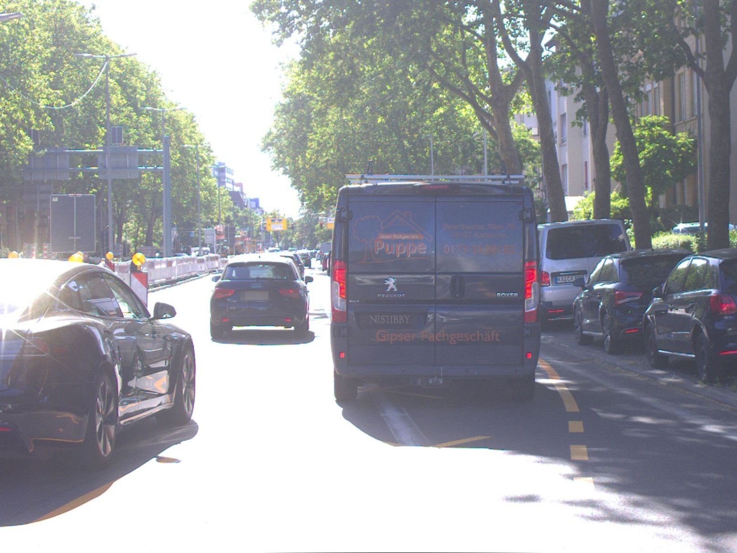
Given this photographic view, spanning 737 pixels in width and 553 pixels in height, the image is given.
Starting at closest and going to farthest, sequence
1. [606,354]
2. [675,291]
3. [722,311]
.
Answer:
[722,311]
[675,291]
[606,354]

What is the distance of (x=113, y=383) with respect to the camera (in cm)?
1079

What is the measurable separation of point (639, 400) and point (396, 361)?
284 centimetres

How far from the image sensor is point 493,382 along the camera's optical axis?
577 inches

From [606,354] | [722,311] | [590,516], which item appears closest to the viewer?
[590,516]

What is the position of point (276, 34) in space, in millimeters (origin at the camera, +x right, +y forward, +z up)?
(-3045, 52448, 7971)

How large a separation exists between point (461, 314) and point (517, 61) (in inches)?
1685

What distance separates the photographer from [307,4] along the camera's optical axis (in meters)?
51.1

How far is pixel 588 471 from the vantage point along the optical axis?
10.7m

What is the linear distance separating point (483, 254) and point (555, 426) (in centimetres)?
186

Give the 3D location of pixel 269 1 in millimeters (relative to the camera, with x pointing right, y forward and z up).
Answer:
(-3285, 52385, 9055)

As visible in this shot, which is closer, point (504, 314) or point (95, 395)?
point (95, 395)

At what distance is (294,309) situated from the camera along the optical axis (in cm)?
2685

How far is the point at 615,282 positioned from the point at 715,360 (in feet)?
19.4

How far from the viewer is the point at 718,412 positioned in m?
14.9

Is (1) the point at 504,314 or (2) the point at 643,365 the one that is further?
(2) the point at 643,365

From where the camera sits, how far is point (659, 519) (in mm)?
8880

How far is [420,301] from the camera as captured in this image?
14732 mm

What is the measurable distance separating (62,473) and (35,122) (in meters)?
69.3

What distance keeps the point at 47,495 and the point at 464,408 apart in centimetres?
607

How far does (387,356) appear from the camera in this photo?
1469cm

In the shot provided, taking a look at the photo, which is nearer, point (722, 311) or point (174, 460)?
point (174, 460)

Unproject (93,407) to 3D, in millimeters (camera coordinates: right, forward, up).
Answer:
(-1766, 10184, -836)
